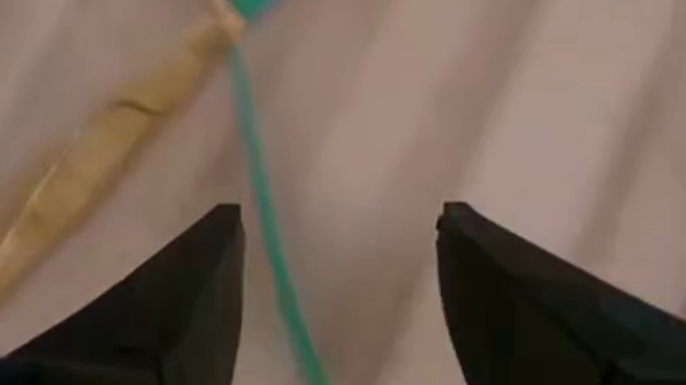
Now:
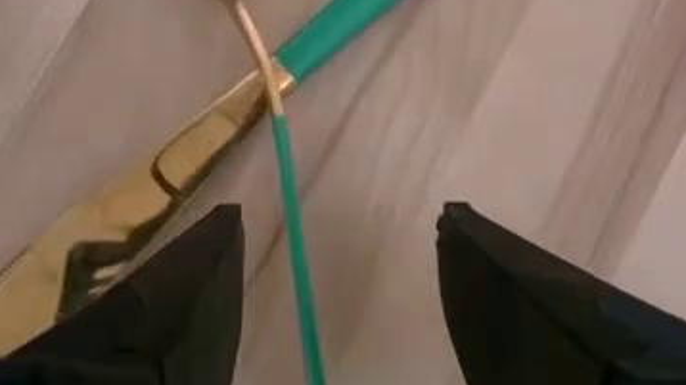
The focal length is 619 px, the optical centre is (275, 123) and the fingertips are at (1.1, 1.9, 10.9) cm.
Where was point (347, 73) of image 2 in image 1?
[284, 17]
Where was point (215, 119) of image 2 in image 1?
[186, 55]
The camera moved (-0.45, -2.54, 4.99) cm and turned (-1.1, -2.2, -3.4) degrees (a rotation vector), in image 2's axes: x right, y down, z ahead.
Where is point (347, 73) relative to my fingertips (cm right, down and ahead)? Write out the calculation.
Match in image 1: (284, 17)
Lens distortion: small
With the camera's turn undone = (284, 17) rotated by (1.1, 2.2, 3.4) degrees = (315, 6)
Disparity in y = 6 - 73 = -67 px
Pixels from centre = 6 - 123 = -117 px
Depth = (focal length * move down - pixels from centre * move ahead) / disparity = (619 * (-2.54) - (-117) * 4.99) / (-67) = (-1572.26 - (-583.83)) / (-67) = -988.43 / (-67) = 14.8 cm
Right of the camera = (x - centre x) * depth / focal length = (347 - 275) * 14.8 / 619 = 1.7 cm
Down from the camera = (y - centre y) * depth / focal length = (73 - 123) * 14.8 / 619 = -1.2 cm
From the fingertips = (right, down, depth) - fingertips = (1.7, -1.2, 14.8) - (1.1, 1.9, 10.9) = (0.6, -3.1, 3.9) cm
Between the fingers? no
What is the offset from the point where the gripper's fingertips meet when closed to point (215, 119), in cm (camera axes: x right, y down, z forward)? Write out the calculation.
Match in image 1: (186, 55)
Lens distortion: small
With the camera's turn undone = (186, 55) rotated by (1.1, 2.2, 3.4) degrees = (214, 39)
Disparity in y = 39 - 119 = -80 px
Pixels from centre = 39 - 123 = -84 px
Depth = (focal length * move down - pixels from centre * move ahead) / disparity = (619 * (-2.54) - (-84) * 4.99) / (-80) = (-1572.26 - (-419.16)) / (-80) = -1153.1 / (-80) = 14.4 cm
Right of the camera = (x - centre x) * depth / focal length = (215 - 275) * 14.4 / 619 = -1.4 cm
Down from the camera = (y - centre y) * depth / focal length = (119 - 123) * 14.4 / 619 = -0.1 cm
From the fingertips = (right, down, depth) - fingertips = (-1.4, -0.1, 14.4) - (1.1, 1.9, 10.9) = (-2.5, -2.0, 3.5) cm
Between the fingers? no
